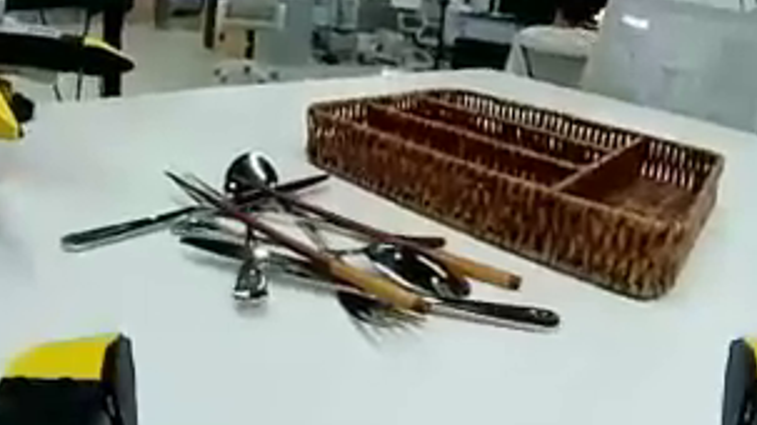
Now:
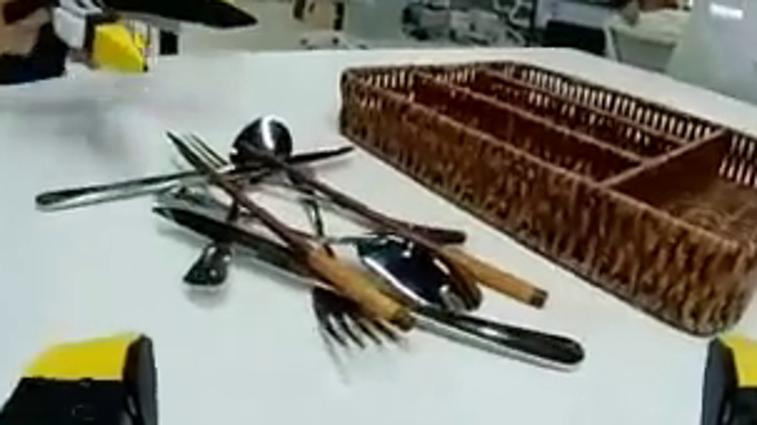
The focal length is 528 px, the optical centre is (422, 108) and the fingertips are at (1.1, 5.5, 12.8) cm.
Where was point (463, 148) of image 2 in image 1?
[430, 168]
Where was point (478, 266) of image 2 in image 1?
[464, 262]
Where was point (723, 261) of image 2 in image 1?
[656, 238]
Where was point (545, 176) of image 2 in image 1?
[505, 186]
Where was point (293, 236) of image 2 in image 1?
[311, 252]
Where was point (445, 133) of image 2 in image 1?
[414, 157]
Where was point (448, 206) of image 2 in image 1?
[419, 218]
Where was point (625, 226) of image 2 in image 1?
[574, 220]
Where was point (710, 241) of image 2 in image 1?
[644, 224]
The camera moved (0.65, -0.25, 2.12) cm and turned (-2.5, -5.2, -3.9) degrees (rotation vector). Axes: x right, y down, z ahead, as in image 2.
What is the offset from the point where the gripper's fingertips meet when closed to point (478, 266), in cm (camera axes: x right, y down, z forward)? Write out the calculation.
Match in image 1: (464, 262)
Lens distortion: too large to triangulate
Depth by eye ≈ 29.9 cm
Right of the camera ≈ 3.3 cm
Down from the camera ≈ 9.3 cm
Offset = (right, down, depth) − fingertips = (3.3, 9.3, 29.9) − (1.1, 5.5, 12.8) = (2.2, 3.8, 17.1) cm
Would closing now pinch that exact spot? no
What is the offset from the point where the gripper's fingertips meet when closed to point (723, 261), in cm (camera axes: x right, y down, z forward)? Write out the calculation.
Match in image 1: (656, 238)
Lens distortion: too large to triangulate
Depth by eye ≈ 24.6 cm
Right of the camera ≈ 16.5 cm
Down from the camera ≈ 8.4 cm
Offset = (right, down, depth) − fingertips = (16.5, 8.4, 24.6) − (1.1, 5.5, 12.8) = (15.4, 2.9, 11.8) cm
Would closing now pinch that exact spot? no
